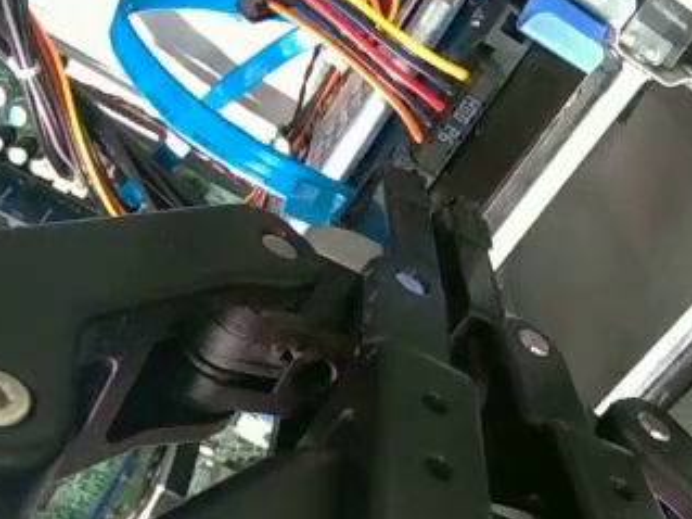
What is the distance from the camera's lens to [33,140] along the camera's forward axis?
32.8 centimetres

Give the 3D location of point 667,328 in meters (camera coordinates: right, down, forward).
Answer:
(0.069, 0.015, 0.183)

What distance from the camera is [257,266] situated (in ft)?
0.349

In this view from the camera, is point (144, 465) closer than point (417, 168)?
No

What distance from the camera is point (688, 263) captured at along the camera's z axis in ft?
0.716

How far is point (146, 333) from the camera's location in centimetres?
9.3

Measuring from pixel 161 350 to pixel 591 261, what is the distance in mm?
202

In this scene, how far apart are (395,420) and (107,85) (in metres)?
0.278

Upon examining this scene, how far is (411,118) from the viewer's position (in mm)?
173

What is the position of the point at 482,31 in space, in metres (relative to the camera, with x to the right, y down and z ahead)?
(0.027, -0.045, 0.170)

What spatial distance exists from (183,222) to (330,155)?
93 mm

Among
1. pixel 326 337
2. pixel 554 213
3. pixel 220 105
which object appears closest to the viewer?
pixel 326 337

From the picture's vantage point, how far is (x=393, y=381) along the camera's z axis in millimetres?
92

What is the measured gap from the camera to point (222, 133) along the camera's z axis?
0.558ft

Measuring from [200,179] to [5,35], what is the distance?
7.5 cm

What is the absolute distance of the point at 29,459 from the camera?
0.219 ft

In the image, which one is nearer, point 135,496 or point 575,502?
point 575,502

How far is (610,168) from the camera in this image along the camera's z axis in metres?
0.301

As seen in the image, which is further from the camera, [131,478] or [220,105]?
[131,478]

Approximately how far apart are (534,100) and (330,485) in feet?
0.371

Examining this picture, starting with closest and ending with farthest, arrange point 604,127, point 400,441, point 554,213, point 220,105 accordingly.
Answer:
1. point 400,441
2. point 604,127
3. point 220,105
4. point 554,213

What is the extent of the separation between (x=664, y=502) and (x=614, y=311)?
0.143m

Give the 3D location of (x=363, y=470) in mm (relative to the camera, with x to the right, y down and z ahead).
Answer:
(2, 20, 80)
